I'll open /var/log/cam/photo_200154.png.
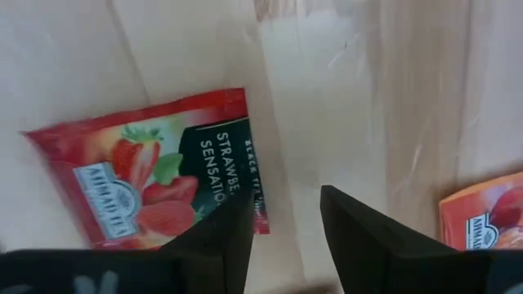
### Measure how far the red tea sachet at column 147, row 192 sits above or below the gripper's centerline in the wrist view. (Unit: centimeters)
Up: 0.3 cm.

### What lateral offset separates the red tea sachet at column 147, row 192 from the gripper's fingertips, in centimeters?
Left: 5.6 cm.

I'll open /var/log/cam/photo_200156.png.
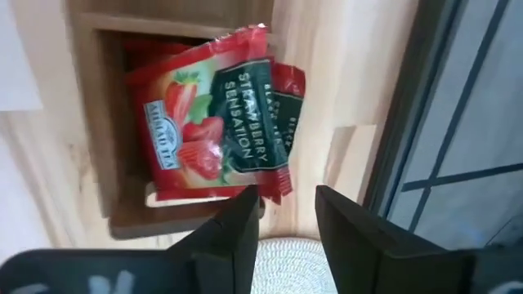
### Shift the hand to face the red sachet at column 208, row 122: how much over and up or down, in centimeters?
Left: 3.2 cm / up: 2.8 cm.

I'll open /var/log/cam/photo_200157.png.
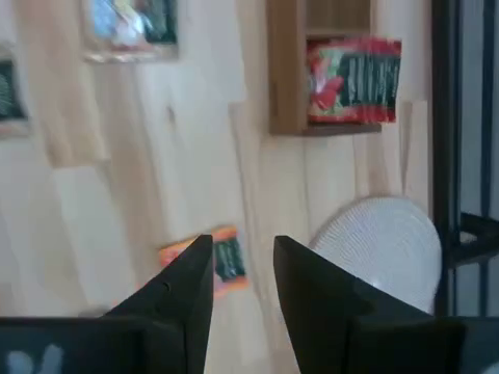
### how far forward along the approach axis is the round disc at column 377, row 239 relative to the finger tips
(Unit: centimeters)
24.0 cm.

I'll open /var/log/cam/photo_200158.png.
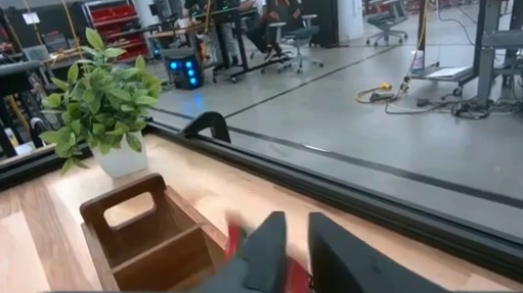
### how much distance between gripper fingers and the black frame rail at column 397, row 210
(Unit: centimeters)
18.8 cm.

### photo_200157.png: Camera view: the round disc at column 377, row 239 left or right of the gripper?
Right.

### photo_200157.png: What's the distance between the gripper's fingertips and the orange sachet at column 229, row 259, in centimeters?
22.4 cm.

